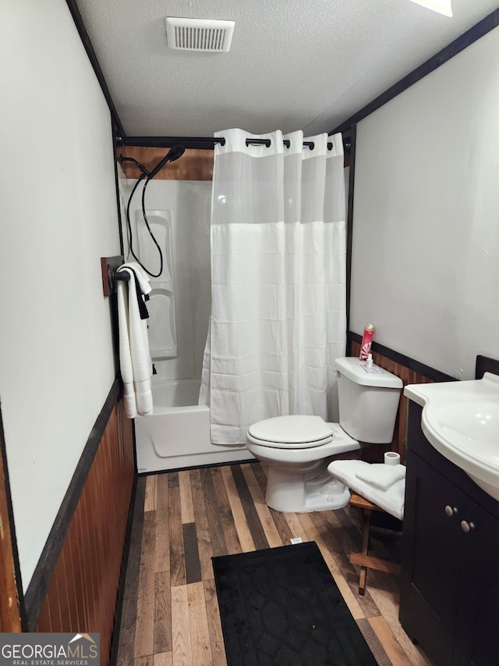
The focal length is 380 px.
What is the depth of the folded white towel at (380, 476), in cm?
163.0
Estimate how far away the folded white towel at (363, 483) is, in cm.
160.5
